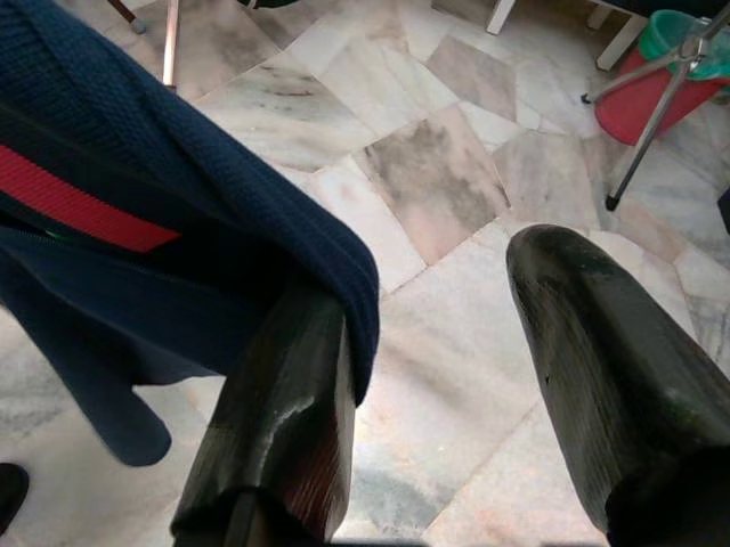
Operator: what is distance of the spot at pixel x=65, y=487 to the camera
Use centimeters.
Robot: That's 60.9 cm.
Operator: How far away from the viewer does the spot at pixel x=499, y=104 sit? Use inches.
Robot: Roughly 47.7 in from the viewpoint.
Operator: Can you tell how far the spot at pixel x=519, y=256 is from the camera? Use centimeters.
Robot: I'd estimate 8.9 cm.
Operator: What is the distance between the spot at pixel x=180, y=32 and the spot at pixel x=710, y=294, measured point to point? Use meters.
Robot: 1.353 m or so.
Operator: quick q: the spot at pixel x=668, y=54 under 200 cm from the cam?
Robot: yes
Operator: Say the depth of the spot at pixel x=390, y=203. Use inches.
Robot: About 37.6 in.
